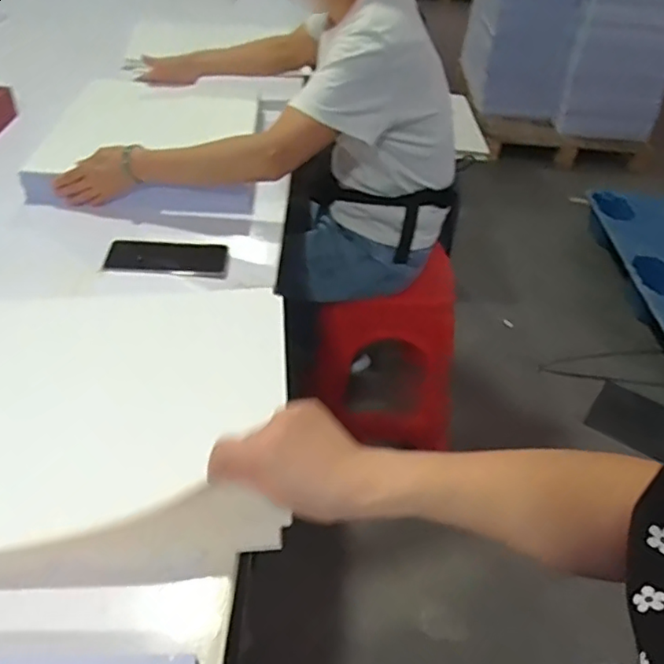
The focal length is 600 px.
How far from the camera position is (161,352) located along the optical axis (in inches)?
29.80

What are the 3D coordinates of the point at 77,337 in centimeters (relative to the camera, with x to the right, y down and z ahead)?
(-32.2, 0.6, 76.2)

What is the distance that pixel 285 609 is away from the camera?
1197mm

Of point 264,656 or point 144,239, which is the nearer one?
point 144,239

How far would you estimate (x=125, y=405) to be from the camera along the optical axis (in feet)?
2.375

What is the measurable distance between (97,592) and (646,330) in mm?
1886

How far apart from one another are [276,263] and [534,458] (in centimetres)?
53.6

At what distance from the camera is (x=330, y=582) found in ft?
4.043

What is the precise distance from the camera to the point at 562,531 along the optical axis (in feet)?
1.317

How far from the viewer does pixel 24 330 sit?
75.7 centimetres

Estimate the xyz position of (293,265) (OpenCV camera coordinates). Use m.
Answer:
(-0.078, -0.136, 1.228)

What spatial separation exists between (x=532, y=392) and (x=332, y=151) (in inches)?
40.03

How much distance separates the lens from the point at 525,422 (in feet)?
5.714

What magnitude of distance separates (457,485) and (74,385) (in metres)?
0.500

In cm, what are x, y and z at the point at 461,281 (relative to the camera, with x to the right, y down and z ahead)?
(43.6, -17.1, 203.0)

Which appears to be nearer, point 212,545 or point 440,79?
point 212,545

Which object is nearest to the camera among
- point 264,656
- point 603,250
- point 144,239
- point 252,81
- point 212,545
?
point 212,545

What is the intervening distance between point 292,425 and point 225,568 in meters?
0.162

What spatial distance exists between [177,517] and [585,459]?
1.074 ft

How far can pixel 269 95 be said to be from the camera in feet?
4.307

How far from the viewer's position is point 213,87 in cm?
128.9

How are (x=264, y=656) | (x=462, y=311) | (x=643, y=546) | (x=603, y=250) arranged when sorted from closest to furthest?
(x=643, y=546) < (x=264, y=656) < (x=462, y=311) < (x=603, y=250)

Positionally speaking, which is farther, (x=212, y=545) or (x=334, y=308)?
(x=334, y=308)
